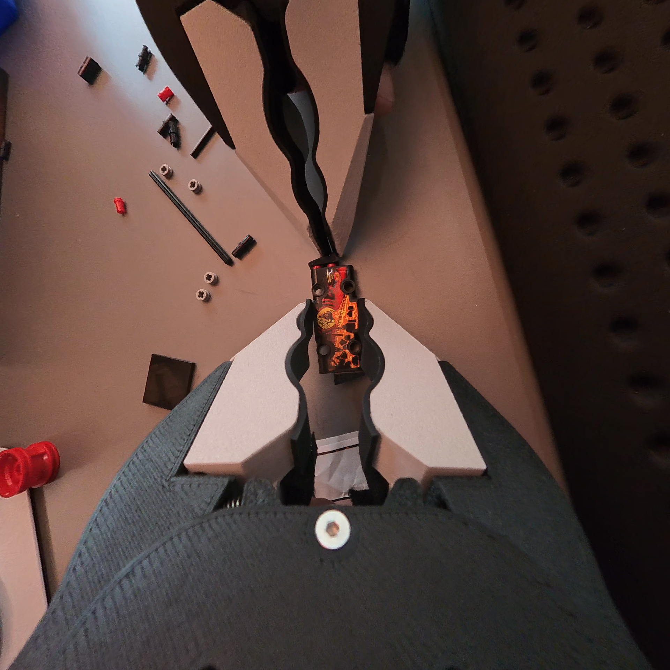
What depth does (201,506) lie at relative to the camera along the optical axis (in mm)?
56

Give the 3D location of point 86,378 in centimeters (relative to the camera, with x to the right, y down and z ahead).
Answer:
(-17.6, 3.1, 19.9)

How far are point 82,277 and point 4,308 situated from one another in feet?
0.280

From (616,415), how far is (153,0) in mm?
223

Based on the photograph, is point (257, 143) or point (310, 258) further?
point (310, 258)

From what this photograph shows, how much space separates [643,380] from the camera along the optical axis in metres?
0.104

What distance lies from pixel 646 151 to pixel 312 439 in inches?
7.46

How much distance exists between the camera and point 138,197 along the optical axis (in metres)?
0.201

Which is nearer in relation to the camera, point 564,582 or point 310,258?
point 564,582

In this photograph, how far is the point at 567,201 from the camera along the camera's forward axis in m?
0.114

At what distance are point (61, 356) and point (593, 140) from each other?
1.094 ft

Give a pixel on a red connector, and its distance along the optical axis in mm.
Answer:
(27, 467), 183 mm

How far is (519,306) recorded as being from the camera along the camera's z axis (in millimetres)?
131

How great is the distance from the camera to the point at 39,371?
21.2 cm

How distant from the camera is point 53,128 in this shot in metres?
0.229

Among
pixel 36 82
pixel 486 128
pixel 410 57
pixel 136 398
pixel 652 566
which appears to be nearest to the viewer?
pixel 652 566

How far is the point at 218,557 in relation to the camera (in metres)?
0.046

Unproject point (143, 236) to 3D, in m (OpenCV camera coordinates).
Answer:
(-0.134, -0.069, 0.197)
